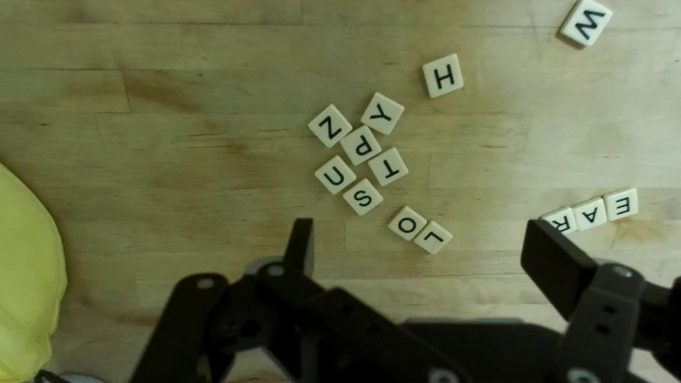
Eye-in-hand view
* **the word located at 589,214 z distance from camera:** 249 millimeters
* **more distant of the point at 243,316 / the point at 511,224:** the point at 511,224
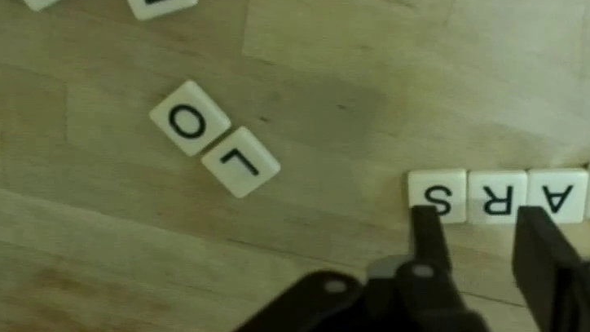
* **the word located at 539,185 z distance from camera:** 181 millimeters
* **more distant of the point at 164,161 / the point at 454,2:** the point at 164,161
